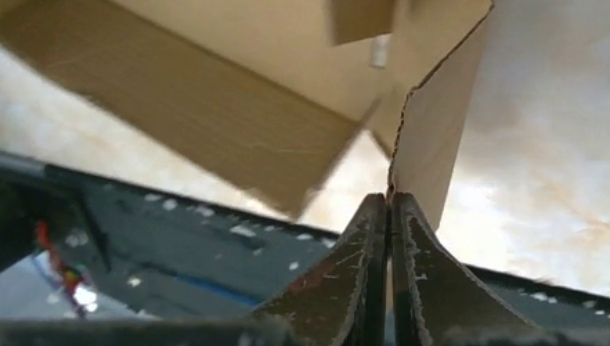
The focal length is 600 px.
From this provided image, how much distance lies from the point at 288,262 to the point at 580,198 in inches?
6.82

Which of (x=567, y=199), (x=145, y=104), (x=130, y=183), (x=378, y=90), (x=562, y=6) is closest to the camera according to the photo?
(x=562, y=6)

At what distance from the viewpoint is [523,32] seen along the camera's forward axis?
0.177 meters

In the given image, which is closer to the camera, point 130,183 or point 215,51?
point 215,51

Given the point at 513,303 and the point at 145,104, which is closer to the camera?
the point at 513,303

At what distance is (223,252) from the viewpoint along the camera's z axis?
36.8cm

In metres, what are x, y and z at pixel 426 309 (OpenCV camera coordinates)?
(0.016, 0.018, 0.078)

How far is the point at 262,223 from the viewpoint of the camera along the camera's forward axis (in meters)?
0.329

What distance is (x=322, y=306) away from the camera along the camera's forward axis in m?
0.081

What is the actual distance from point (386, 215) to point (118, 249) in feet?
1.205

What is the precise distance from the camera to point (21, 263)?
59.4cm

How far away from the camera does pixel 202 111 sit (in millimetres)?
254

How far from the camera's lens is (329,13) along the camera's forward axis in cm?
18.0

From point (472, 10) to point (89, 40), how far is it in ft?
0.591

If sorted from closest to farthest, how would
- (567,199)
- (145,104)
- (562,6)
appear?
(562,6)
(567,199)
(145,104)

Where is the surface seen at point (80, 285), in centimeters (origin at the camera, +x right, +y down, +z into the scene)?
(-17.7, 8.9, 52.7)

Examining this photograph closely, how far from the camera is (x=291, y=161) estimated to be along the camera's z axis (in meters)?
0.235

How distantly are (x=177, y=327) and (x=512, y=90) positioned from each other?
17.6 centimetres

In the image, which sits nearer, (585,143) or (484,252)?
(585,143)

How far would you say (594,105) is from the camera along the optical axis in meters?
0.174

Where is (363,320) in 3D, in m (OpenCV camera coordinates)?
(0.008, 0.018, 0.077)

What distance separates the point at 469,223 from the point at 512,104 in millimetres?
60

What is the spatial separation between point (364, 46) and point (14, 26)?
16.8 centimetres
